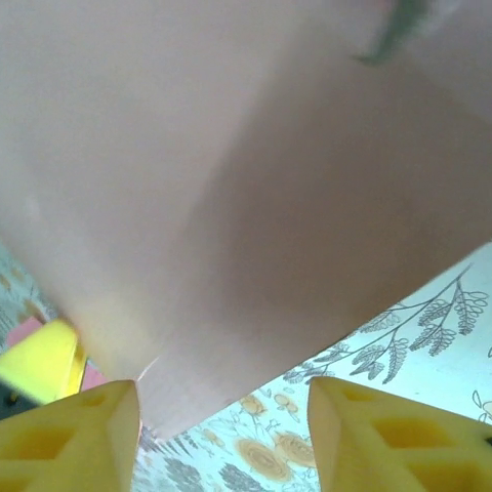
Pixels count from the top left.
displacement to the box at (227, 204), fingertip origin, gripper axes
Right 0.0 inches, up 1.5 inches, forward 1.0 inches.

